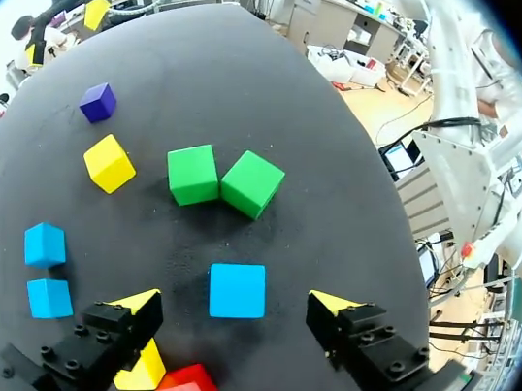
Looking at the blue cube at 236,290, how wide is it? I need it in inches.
Around 1.2 inches.
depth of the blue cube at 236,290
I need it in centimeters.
Around 10.6 centimeters.
